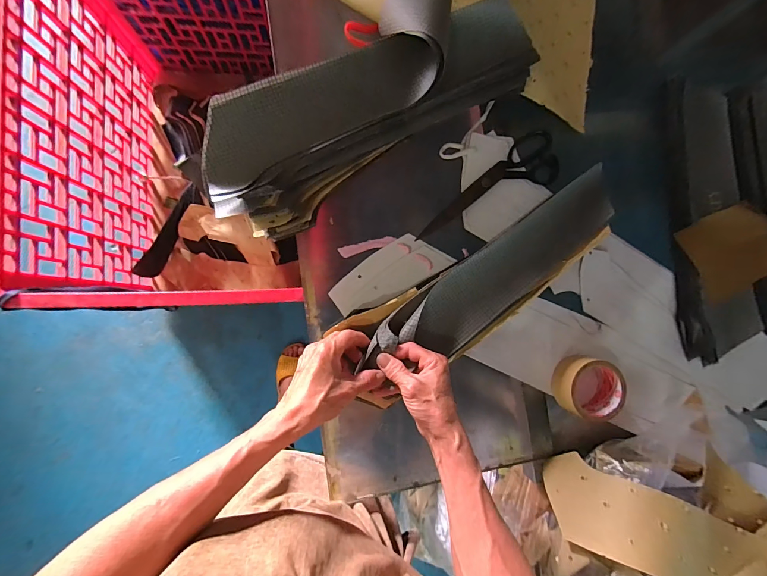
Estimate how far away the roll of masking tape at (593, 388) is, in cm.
52.5
